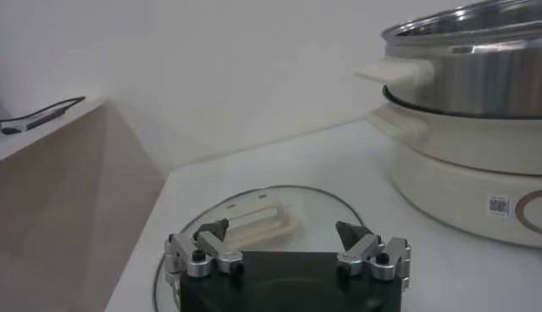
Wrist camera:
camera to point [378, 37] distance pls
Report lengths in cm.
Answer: 59.8 cm
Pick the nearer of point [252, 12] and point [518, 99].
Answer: point [518, 99]
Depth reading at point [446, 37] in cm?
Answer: 23.5 cm
